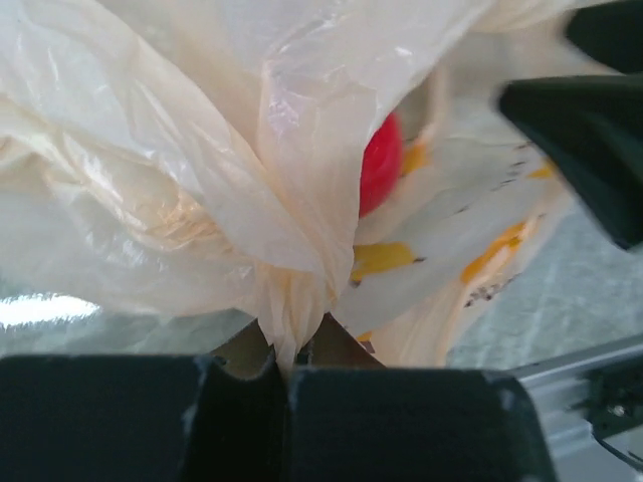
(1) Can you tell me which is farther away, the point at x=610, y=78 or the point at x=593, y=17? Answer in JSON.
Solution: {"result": "point at x=593, y=17"}
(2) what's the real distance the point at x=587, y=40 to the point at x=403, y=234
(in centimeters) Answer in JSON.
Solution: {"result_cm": 14.3}
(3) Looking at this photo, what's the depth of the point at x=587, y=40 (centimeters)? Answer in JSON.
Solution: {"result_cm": 18.4}
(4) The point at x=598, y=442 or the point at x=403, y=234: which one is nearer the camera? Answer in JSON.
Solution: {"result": "point at x=403, y=234"}
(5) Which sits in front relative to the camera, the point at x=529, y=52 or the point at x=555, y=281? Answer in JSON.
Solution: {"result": "point at x=529, y=52"}
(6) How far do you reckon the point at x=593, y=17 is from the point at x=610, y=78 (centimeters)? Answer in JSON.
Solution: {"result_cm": 6.6}
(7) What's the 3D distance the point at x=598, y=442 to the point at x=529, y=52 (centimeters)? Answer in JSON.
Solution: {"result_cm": 36.5}
